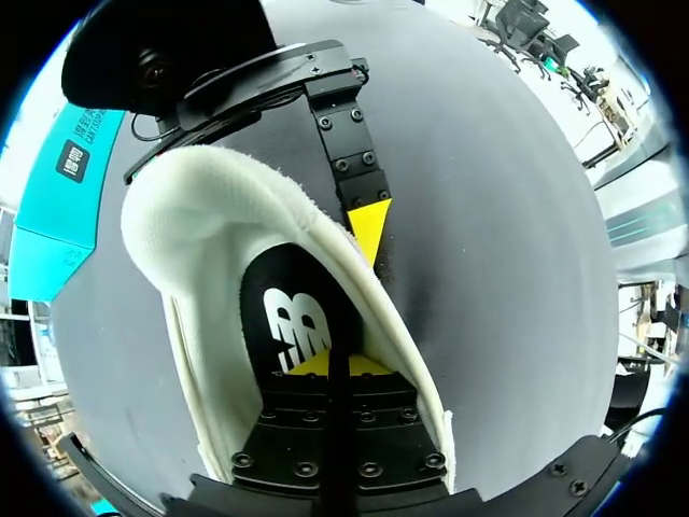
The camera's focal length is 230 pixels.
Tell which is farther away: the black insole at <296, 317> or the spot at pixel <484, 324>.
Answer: the spot at pixel <484, 324>
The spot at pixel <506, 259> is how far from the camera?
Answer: approximately 14.2 centimeters
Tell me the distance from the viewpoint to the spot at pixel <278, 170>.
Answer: approximately 15.4 centimeters
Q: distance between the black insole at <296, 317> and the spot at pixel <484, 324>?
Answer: approximately 12.9 centimeters
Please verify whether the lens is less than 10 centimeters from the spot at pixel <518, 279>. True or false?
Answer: false
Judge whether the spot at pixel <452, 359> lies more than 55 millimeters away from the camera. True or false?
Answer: true
